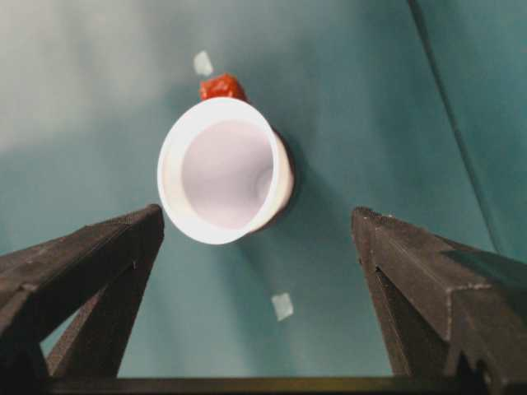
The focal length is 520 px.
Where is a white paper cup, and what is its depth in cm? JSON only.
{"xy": [226, 177], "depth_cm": 33.7}
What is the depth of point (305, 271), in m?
0.367
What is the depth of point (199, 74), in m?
0.378
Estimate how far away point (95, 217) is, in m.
0.387
